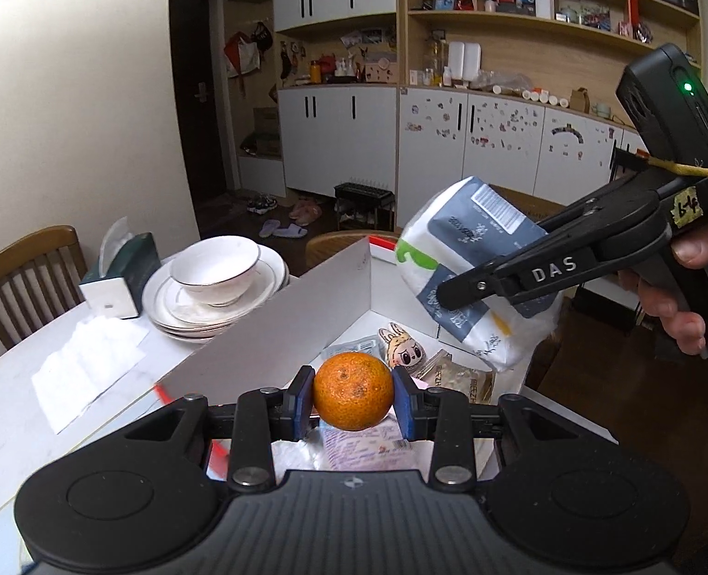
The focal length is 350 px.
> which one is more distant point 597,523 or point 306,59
Point 306,59.
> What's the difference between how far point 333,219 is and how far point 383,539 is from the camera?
241.9 cm.
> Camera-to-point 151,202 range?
108.3 cm.
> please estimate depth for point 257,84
237.6 cm.
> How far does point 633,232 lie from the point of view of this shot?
9.3 cm.
